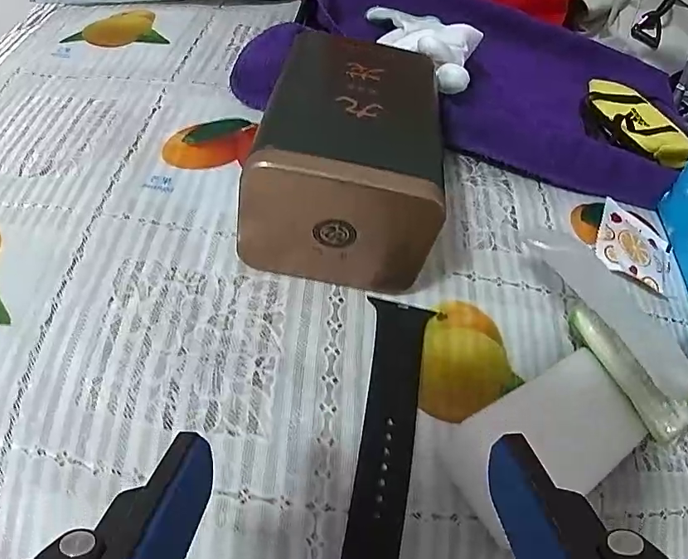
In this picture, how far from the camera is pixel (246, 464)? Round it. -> 17 centimeters
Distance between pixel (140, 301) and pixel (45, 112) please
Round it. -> 17 centimeters
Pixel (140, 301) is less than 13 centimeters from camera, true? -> no
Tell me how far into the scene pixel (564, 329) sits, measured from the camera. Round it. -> 24 centimeters
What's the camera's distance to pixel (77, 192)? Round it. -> 24 centimeters
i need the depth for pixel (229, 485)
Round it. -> 17 centimeters
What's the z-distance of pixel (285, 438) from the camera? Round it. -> 18 centimeters
